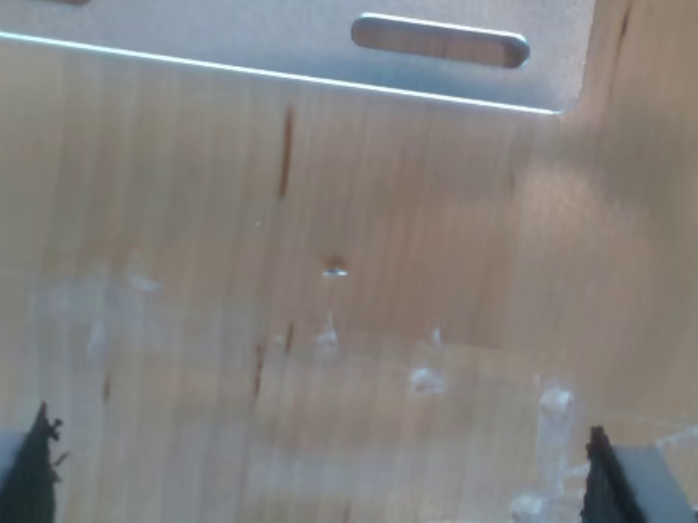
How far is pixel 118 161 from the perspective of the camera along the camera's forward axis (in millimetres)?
170

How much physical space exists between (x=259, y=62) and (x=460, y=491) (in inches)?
3.47

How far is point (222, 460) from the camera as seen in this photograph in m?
0.18

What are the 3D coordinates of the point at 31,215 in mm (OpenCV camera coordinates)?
(-58, -8, 171)

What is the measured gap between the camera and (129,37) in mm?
162

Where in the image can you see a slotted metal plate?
[220, 19]

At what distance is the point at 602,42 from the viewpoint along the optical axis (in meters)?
0.17

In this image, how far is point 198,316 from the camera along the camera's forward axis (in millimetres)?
175

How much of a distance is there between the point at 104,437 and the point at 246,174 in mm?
56

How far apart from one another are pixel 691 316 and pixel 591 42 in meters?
0.05

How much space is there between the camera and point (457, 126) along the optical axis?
0.17 meters

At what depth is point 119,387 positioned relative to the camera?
0.578 ft

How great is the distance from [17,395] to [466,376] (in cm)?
8.3

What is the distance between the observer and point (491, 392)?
0.18m

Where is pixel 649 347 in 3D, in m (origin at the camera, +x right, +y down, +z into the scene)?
(0.056, 0.016, 0.179)
